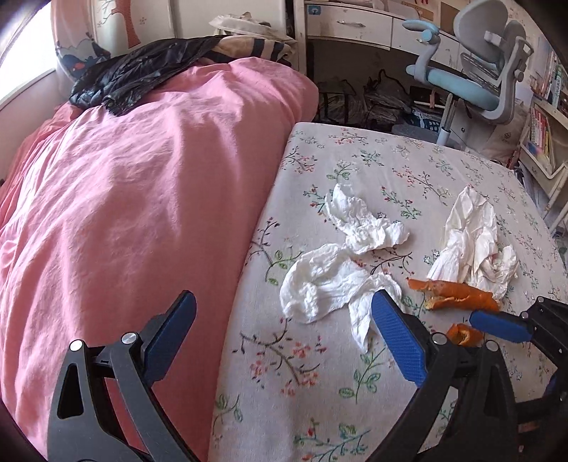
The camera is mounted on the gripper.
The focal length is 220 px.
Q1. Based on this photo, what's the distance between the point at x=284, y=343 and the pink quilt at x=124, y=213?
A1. Approximately 13.8 centimetres

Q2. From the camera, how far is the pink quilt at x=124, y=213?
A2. Approximately 12.5 centimetres

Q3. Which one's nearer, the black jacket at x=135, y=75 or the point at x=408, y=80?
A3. The black jacket at x=135, y=75

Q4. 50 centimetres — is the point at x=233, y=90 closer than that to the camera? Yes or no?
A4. Yes

